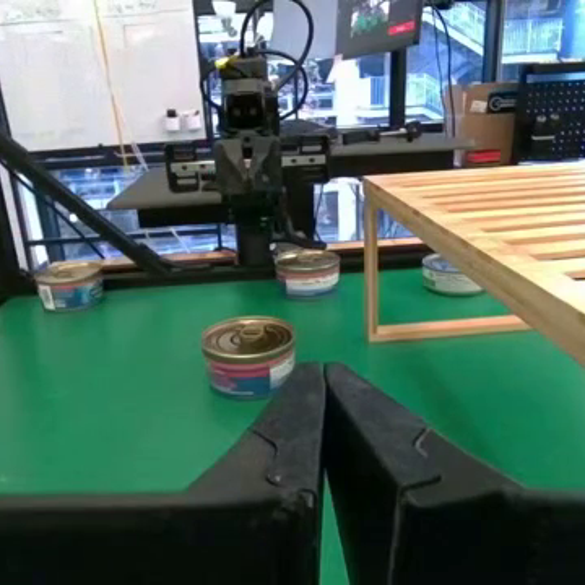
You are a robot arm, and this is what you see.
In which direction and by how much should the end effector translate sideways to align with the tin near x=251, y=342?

Left: 0.035 m

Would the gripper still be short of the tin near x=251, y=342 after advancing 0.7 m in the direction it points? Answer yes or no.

No

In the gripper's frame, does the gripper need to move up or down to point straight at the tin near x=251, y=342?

Down

